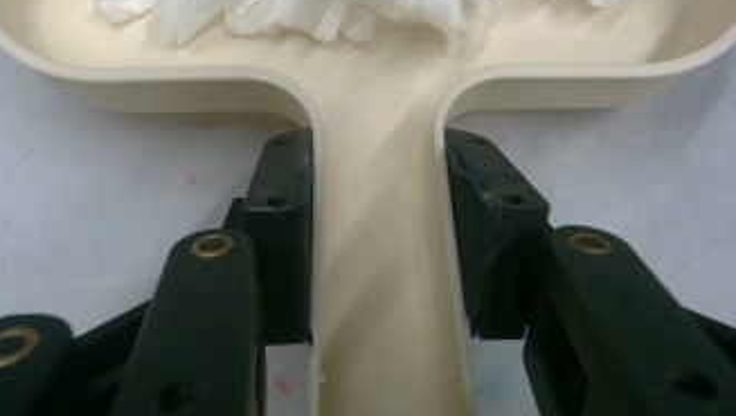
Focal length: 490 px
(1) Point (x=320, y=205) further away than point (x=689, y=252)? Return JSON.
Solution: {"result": false}
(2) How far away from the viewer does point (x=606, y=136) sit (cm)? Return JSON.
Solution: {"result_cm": 12.8}
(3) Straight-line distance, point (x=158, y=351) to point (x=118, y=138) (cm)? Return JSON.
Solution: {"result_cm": 8.4}
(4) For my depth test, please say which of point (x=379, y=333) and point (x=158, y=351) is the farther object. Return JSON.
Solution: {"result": "point (x=379, y=333)"}
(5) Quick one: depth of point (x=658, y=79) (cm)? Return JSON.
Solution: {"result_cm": 9.7}
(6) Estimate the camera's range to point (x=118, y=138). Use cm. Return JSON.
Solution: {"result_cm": 12.0}
